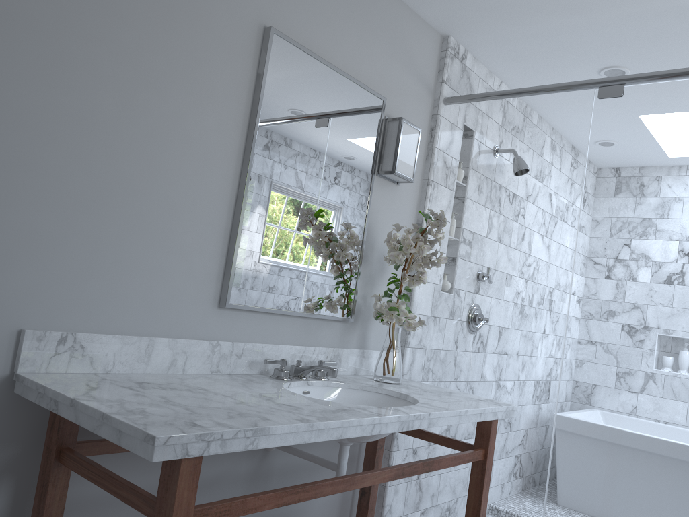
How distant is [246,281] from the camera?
2.05 m

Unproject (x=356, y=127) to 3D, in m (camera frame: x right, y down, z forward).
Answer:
(0.05, -0.54, 2.45)

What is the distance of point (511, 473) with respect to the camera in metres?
5.41

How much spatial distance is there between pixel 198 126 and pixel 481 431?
4.99ft

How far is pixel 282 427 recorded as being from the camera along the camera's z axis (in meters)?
1.35

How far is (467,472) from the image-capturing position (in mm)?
5178

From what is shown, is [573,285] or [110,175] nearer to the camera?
[110,175]

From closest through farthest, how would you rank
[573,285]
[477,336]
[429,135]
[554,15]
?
1. [554,15]
2. [429,135]
3. [477,336]
4. [573,285]

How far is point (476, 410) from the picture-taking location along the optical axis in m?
2.09

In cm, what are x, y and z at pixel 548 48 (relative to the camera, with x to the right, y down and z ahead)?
(100, -102, 292)

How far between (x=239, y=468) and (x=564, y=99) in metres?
6.03

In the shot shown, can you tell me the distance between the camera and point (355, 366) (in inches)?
101

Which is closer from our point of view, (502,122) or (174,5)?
(174,5)

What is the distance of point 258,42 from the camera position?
2.05 meters

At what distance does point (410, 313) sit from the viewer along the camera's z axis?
2.39m

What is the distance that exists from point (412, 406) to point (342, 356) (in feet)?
2.02

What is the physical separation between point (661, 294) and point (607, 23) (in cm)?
431

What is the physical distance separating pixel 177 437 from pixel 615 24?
2.50 m

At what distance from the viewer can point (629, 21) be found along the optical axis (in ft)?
8.40

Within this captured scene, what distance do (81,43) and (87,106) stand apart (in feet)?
0.54

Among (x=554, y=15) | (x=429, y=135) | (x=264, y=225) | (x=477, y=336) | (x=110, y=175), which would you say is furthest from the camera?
(x=477, y=336)

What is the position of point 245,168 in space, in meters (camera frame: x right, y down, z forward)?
(-0.34, -0.30, 2.02)

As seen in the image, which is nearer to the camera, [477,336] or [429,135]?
[429,135]
